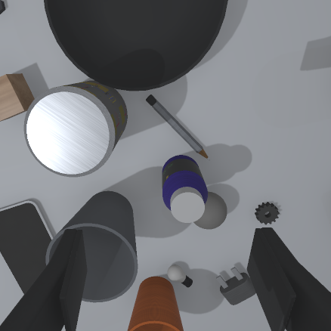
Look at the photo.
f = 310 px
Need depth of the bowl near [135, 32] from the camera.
315 mm
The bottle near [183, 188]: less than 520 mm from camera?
Yes
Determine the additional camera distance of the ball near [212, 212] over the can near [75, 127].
100 mm
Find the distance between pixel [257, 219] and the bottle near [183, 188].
150 mm
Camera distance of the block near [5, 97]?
298 mm
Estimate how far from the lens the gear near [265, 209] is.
374 mm
